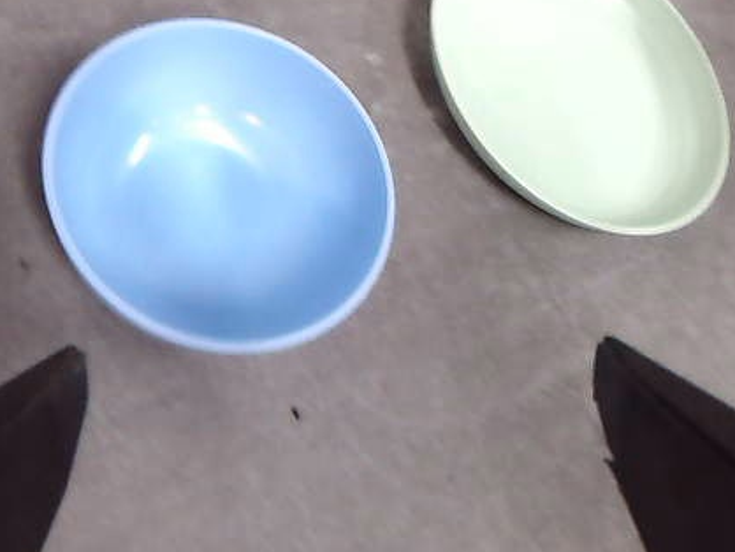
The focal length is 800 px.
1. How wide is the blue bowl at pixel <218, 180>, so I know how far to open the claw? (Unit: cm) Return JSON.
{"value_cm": 13.8}
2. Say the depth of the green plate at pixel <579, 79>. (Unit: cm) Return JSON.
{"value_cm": 48.2}
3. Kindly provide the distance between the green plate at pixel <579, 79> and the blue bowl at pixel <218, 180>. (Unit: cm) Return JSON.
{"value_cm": 24.3}
